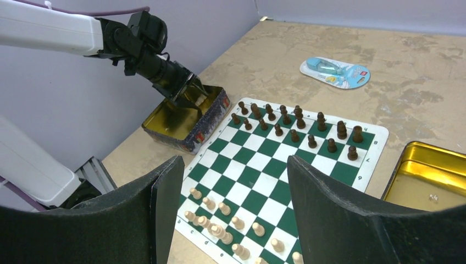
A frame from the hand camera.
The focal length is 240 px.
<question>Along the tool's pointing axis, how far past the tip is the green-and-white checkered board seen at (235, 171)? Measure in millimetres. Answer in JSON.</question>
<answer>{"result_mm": 157}</answer>
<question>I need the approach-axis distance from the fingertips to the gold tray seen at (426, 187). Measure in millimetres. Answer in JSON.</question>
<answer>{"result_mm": 70}</answer>
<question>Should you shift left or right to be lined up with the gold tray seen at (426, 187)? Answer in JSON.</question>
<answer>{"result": "right"}</answer>
